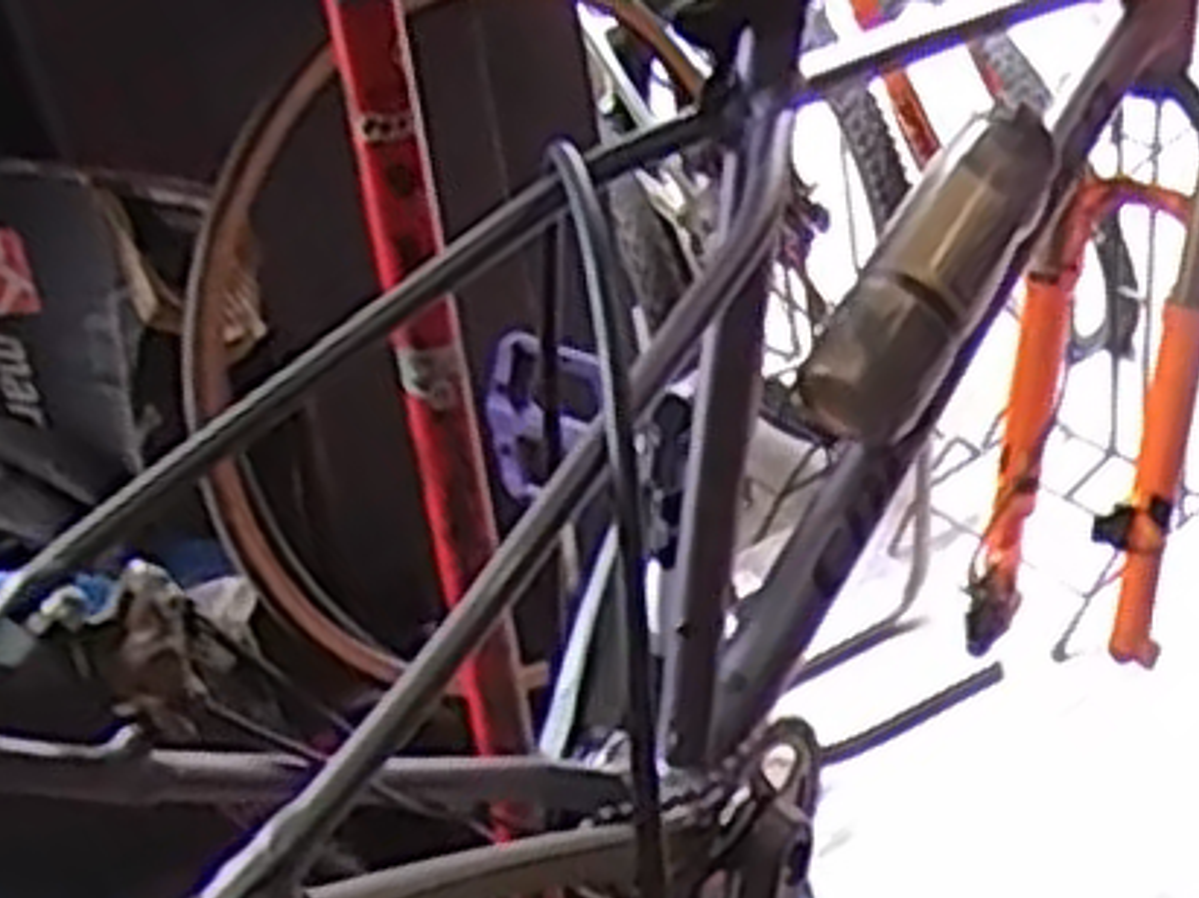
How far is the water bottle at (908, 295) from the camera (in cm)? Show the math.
Edges: (1030, 113), (829, 436)
True size ≈ 23.2 cm
Size in the image = √((1030 − 829)² + (436 − 113)²) = 380 px
Focal length ≈ 1780 px
Depth = focal length × true size ÷ size in the image = 1780 × 23.2 ÷ 380 = 108.7 cm
